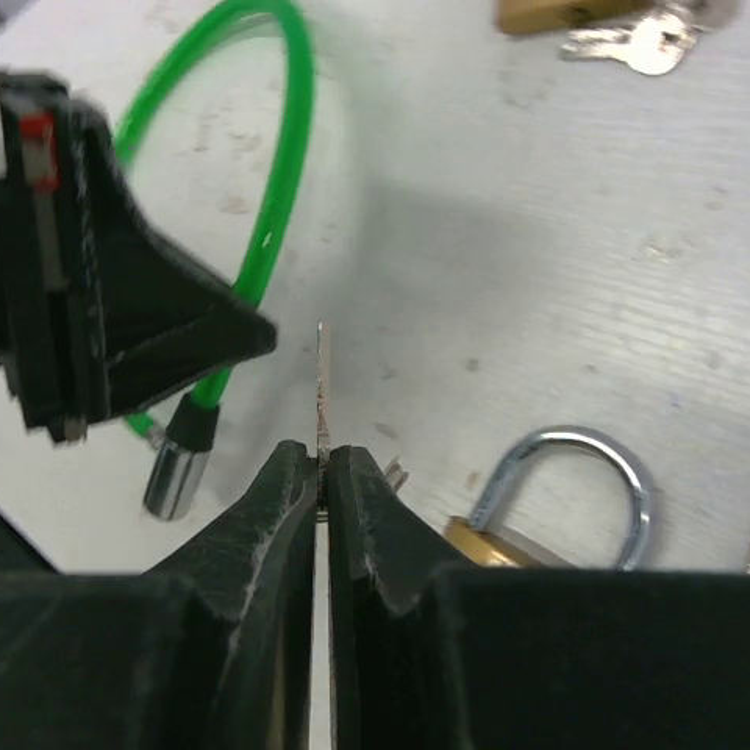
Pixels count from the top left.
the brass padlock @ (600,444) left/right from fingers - 0.09 meters right
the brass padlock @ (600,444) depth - 0.22 meters
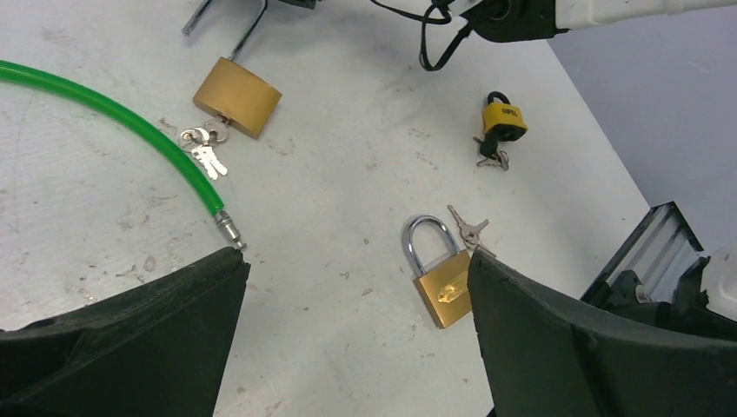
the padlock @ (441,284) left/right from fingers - 0.07 meters right
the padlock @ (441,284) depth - 0.34 meters
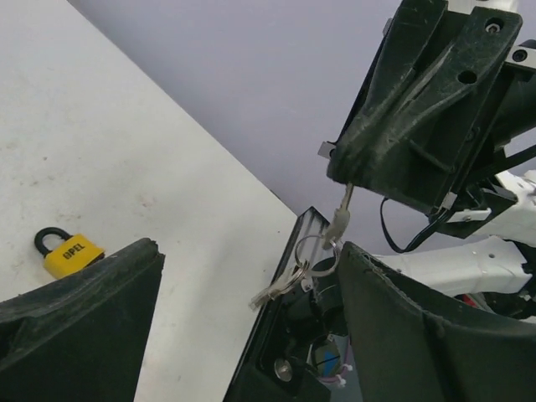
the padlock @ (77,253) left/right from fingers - 0.18 meters left
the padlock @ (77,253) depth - 0.36 meters
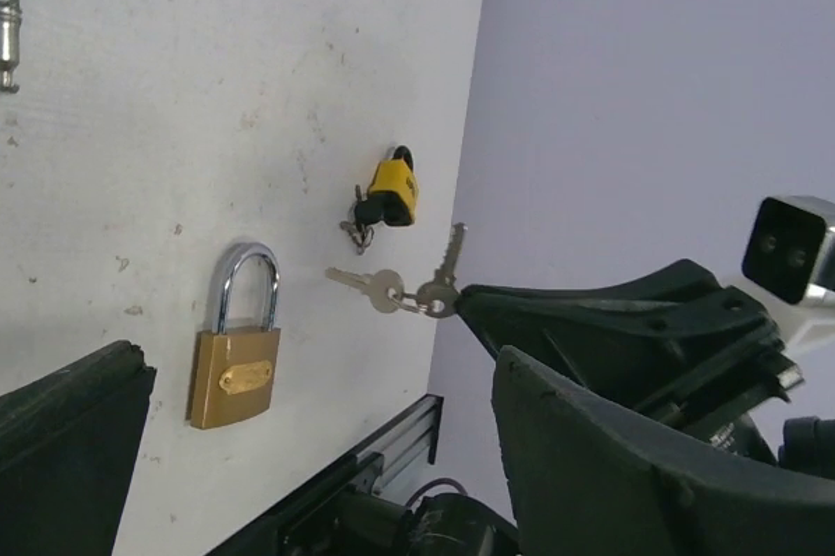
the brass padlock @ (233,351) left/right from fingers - 0.05 meters left
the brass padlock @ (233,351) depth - 0.33 meters
